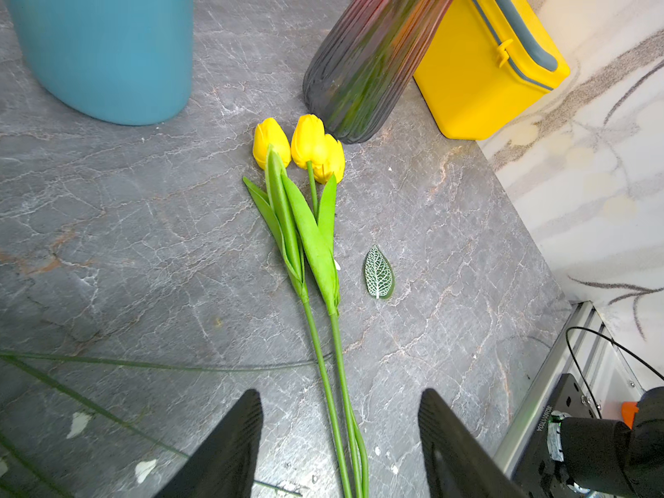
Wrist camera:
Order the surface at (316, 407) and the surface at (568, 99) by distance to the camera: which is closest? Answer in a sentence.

The nearer to the camera, of the surface at (316, 407) and the surface at (568, 99), is the surface at (316, 407).

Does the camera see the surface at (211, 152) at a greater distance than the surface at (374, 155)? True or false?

False.

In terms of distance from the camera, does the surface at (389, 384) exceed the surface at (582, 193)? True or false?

False.

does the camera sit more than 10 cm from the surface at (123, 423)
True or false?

True.

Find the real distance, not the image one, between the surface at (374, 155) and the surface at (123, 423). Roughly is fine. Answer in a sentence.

Measured point to point, the surface at (374, 155) and the surface at (123, 423) are 33 cm apart.

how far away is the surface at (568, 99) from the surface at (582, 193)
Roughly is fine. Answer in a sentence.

In the real scene, the surface at (582, 193) and the surface at (568, 99) are separated by 15 cm, point to point.

